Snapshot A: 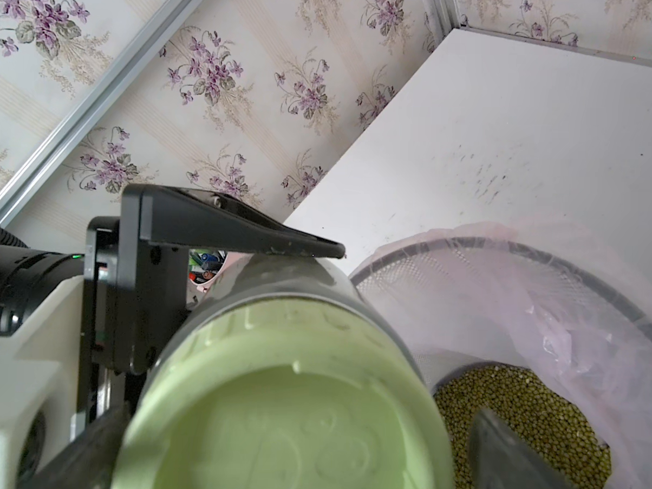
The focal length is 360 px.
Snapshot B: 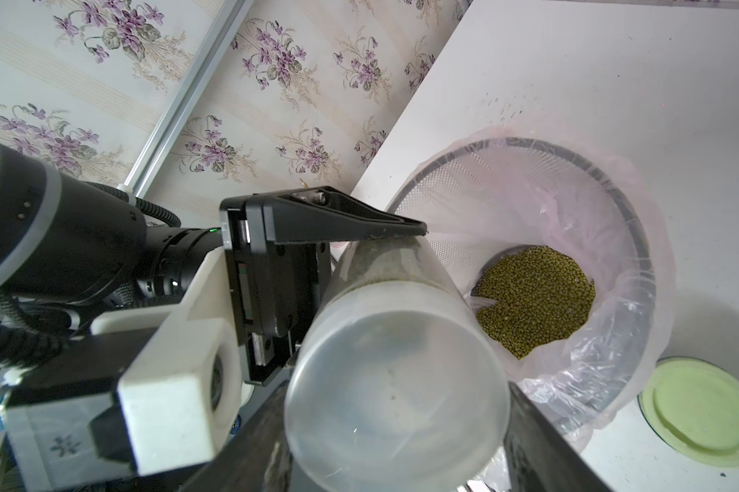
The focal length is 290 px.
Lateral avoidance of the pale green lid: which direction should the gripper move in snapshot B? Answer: Left.
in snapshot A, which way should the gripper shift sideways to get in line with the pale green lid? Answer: Left.
